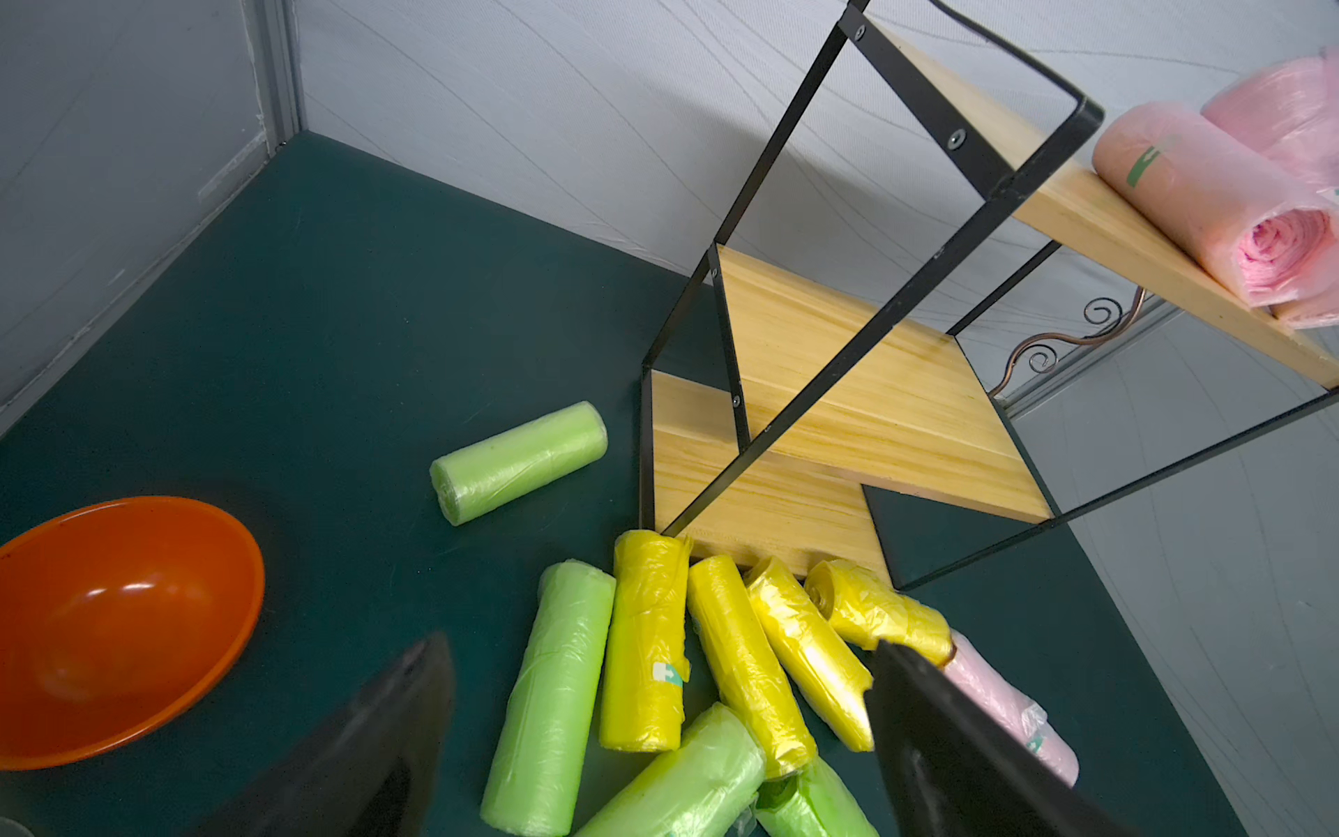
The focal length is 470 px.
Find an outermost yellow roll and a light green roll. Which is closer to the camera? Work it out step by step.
Outermost yellow roll: pixel (644, 655), depth: about 31.4 cm
Light green roll: pixel (551, 704), depth: about 28.2 cm
Compare the depths: 28.2 < 31.4
Answer: light green roll
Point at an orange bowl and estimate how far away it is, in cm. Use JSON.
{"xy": [132, 585], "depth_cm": 25.0}
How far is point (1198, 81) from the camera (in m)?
0.513
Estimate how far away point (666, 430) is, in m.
0.479
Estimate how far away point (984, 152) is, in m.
0.171
